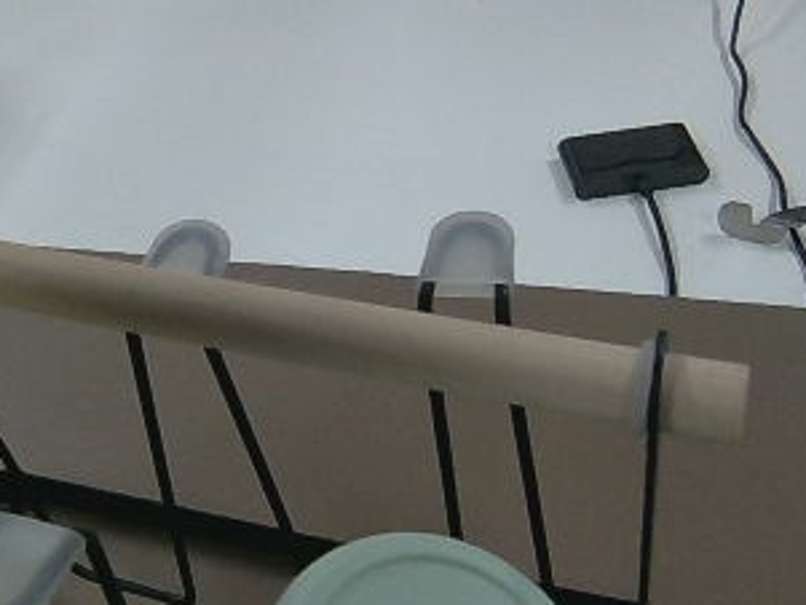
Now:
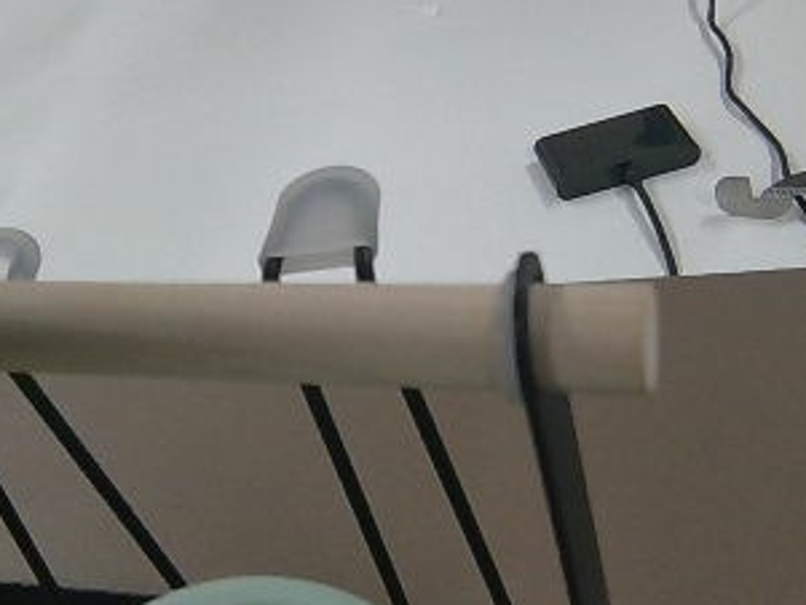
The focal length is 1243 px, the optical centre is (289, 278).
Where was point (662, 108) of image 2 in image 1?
[679, 126]
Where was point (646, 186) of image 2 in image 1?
[656, 197]
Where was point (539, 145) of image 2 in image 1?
[563, 145]
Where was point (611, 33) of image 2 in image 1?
[639, 44]
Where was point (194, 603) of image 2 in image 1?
[388, 548]
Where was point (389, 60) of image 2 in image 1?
[428, 37]
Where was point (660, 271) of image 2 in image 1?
[661, 280]
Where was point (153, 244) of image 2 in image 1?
[194, 184]
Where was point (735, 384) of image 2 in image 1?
hidden
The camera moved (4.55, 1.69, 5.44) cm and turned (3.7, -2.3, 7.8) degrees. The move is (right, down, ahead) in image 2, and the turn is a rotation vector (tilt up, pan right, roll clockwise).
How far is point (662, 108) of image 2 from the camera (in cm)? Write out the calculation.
In image 1: (679, 126)
Lens distortion: small
With the camera's turn undone = (679, 126) rotated by (-3.7, 2.3, -7.8) degrees = (712, 150)
Parallax in x = 712 - 662 = 50 px
Pixels from centre = 712 - 289 = 423 px
Depth = (focal length * move right - pixels from centre * move ahead) / parallax = (1243 * 4.55 - 423 * 5.44) / 50 = (5655.65 - 2301.12) / 50 = 3354.53 / 50 = 67.1 cm
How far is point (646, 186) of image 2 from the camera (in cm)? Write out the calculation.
In image 1: (656, 197)
Lens distortion: small
With the camera's turn undone = (656, 197) rotated by (-3.7, 2.3, -7.8) degrees = (700, 224)
Parallax in x = 700 - 646 = 54 px
Pixels from centre = 700 - 289 = 411 px
Depth = (focal length * move right - pixels from centre * move ahead) / parallax = (1243 * 4.55 - 411 * 5.44) / 54 = (5655.65 - 2235.84) / 54 = 3419.81 / 54 = 63.3 cm
